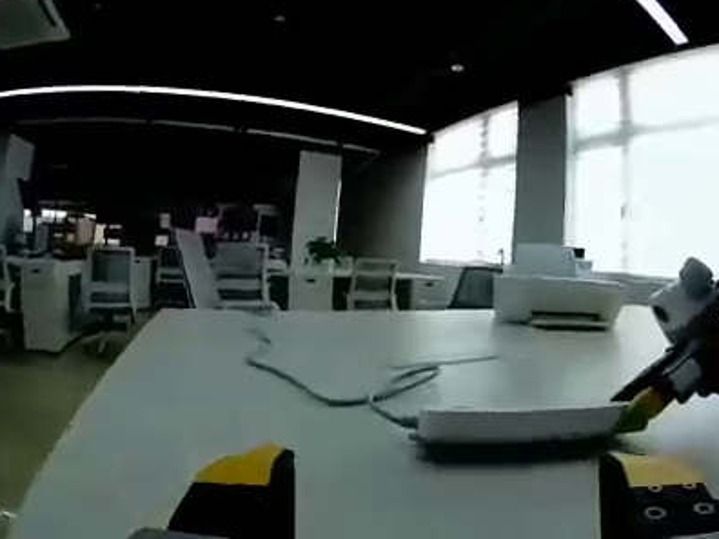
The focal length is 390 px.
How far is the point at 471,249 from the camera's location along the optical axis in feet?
13.318

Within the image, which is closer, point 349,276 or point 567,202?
point 567,202

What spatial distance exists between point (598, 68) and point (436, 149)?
2.475 metres

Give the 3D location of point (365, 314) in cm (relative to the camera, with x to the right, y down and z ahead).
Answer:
(1.8, 13.8, 117.0)

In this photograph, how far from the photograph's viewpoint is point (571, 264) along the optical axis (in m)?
1.339

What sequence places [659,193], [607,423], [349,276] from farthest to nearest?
[349,276] → [659,193] → [607,423]

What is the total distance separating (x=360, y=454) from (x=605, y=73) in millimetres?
3501

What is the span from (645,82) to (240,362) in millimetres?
3295

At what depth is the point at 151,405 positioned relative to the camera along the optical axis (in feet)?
1.186

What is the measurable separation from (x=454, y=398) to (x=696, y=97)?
2.965 metres

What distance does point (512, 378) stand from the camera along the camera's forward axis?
0.540m

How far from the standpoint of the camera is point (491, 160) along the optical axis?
149.95 inches

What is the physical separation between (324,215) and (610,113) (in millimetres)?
4300

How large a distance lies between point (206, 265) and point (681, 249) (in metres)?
2.910

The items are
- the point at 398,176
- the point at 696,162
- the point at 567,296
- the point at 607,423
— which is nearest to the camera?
the point at 607,423

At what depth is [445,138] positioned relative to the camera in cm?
456.8

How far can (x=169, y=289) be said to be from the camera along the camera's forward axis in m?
4.898

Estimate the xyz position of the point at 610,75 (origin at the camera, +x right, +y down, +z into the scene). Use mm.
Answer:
(2036, -1718, 2430)

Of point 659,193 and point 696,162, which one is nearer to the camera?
point 696,162

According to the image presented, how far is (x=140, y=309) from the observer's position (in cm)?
453.5

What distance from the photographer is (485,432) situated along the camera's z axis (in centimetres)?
29.7

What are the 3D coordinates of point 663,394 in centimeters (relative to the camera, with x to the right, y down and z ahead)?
(28.5, 12.2, 26.6)

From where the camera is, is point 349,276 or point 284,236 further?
point 284,236
